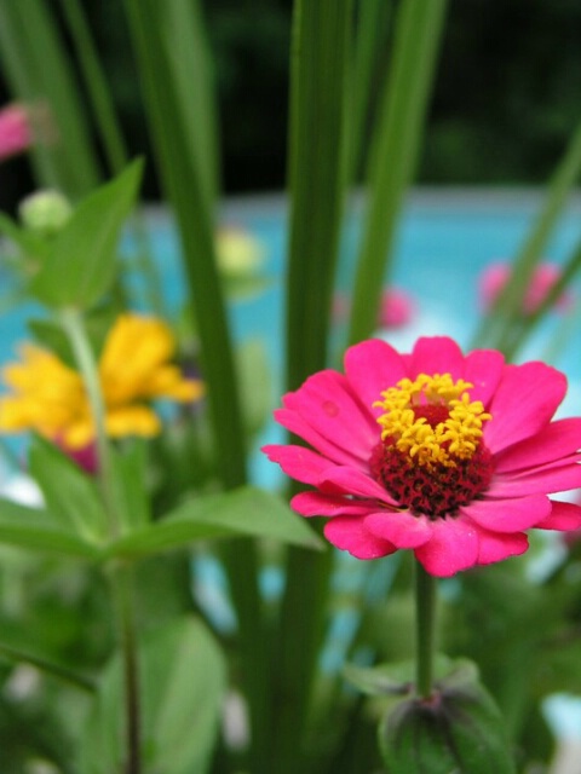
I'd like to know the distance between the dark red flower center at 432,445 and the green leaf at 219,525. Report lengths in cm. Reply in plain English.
Just about 4.6 cm.
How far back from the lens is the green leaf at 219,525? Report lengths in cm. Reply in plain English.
Somewhere near 27.0 cm.
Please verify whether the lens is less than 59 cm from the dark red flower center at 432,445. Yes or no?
Yes.
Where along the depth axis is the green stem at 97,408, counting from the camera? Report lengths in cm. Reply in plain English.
31.0 cm, roughly.
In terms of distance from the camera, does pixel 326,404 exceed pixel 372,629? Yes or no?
No.
